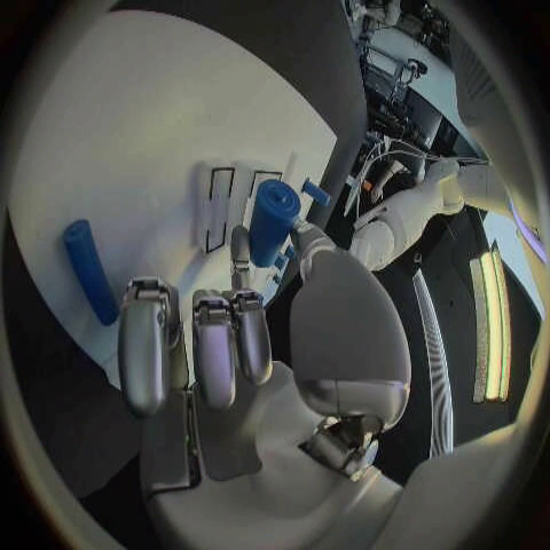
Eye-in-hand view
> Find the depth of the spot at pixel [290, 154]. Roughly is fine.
16 cm
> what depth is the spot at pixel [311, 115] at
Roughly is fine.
15 cm
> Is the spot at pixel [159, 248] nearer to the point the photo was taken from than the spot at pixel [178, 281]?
yep
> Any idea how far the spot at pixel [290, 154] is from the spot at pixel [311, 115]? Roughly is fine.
5 cm
